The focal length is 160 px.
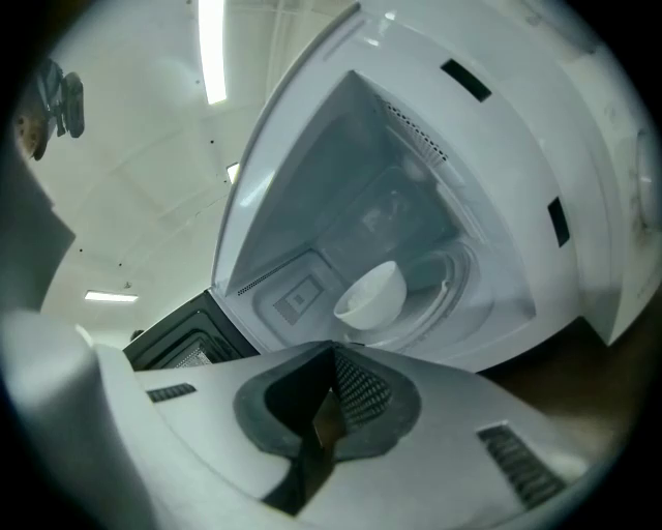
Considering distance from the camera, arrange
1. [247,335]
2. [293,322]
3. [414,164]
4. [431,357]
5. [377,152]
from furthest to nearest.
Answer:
1. [293,322]
2. [247,335]
3. [377,152]
4. [414,164]
5. [431,357]

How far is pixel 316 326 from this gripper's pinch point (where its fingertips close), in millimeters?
210

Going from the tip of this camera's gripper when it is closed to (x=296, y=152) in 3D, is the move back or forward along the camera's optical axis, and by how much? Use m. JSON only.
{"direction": "back", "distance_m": 0.024}

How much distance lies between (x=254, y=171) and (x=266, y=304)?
0.222 metres

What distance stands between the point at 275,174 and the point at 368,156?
134 millimetres

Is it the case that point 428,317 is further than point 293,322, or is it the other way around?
point 293,322

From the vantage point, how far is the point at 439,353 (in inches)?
3.84

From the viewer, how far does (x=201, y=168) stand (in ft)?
6.651

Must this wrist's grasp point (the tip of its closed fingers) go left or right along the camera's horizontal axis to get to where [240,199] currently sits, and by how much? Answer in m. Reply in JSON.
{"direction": "left", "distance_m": 0.066}

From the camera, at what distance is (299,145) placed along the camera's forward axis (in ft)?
0.257

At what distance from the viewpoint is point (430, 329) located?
0.121 meters

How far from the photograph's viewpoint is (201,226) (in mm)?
2823

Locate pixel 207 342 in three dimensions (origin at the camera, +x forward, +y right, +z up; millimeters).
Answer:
(173, -178, -113)

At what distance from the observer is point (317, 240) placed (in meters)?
0.393

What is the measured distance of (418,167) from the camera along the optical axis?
0.123 metres

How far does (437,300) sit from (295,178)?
17.3 cm

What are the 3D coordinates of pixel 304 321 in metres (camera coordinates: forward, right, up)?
(0.298, -0.056, -0.117)

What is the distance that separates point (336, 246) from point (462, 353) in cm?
33.9

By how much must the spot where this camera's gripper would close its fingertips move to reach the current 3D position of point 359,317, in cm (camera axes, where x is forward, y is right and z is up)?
(5.3, 3.6, -0.5)

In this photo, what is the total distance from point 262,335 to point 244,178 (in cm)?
20.9

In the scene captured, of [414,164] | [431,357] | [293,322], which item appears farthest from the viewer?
[293,322]

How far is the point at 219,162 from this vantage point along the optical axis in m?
2.214

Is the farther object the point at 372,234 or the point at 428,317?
the point at 372,234

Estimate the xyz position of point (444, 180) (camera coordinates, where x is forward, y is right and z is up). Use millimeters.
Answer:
(93, 82, 61)

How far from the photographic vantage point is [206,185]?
2364 millimetres

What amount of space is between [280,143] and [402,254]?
0.313 meters

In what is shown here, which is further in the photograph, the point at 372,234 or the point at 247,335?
the point at 372,234
